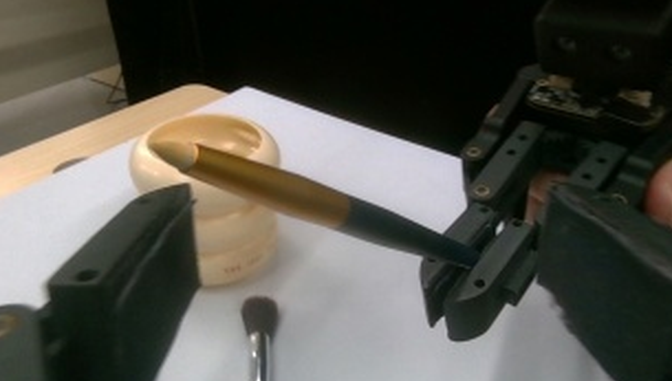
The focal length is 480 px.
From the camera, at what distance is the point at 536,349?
33.2cm

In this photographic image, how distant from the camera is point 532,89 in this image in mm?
202

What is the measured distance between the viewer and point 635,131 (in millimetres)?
174

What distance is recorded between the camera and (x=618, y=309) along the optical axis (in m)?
0.08

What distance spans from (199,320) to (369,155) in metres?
0.27

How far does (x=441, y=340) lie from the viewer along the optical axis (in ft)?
1.08

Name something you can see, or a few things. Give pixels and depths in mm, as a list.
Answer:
- pot (217, 214): 311 mm
- makeup brush (296, 199): 86 mm

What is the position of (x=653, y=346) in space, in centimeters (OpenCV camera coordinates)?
(4.5, 2.2, 6.9)

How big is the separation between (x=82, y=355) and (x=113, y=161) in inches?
17.93

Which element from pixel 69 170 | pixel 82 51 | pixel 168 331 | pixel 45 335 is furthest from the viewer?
pixel 82 51

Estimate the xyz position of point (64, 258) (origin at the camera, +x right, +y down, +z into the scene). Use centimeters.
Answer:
(-20.7, 5.2, 35.7)

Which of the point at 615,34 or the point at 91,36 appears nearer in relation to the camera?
the point at 615,34

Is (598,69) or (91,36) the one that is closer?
(598,69)

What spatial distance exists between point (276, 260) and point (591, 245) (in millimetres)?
312

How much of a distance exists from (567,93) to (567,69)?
0.01 m

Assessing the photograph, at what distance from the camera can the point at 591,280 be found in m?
0.08

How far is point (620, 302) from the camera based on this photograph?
7.6 cm

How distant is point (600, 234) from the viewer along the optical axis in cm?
8.1
